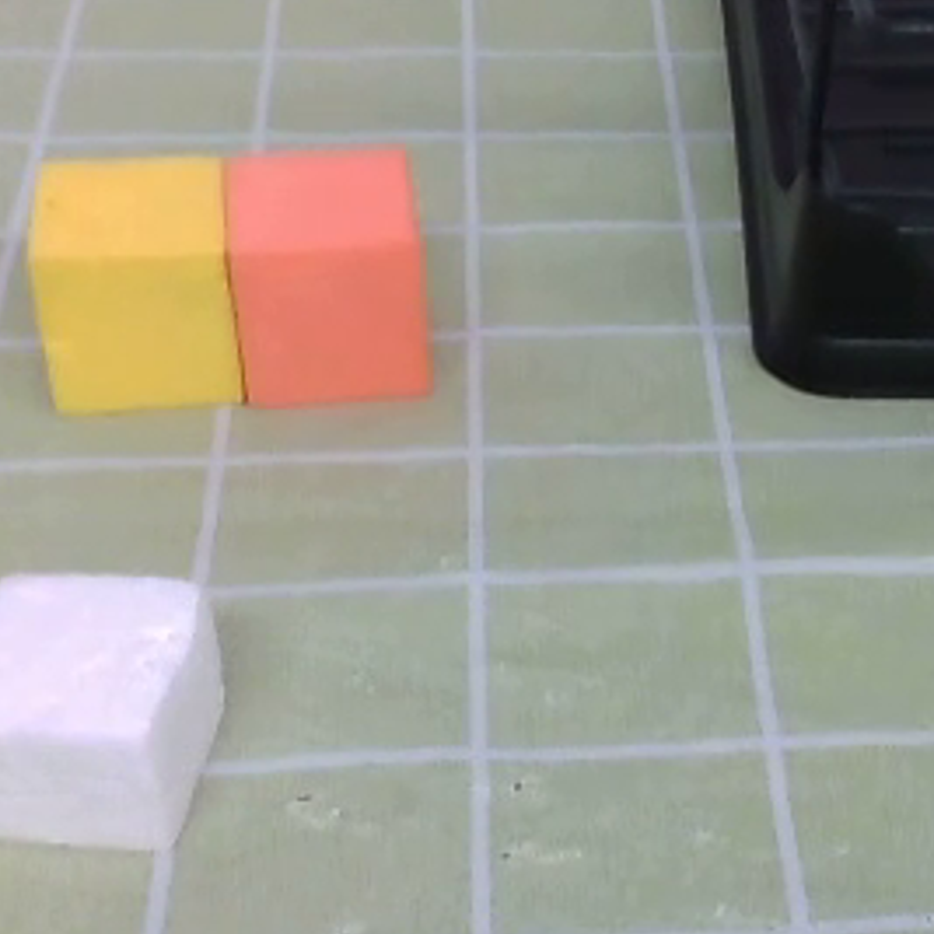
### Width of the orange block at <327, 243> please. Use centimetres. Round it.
About 4 cm, judging by the image.

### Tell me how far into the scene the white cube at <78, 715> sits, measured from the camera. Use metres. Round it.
About 0.32 m.

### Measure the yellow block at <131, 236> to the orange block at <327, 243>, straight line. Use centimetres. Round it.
Approximately 4 cm.

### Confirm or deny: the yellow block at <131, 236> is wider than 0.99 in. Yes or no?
Yes.

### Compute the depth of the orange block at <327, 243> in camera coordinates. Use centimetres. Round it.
Roughly 40 cm from the viewpoint.

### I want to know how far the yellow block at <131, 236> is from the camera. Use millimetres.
I'd say 403 mm.

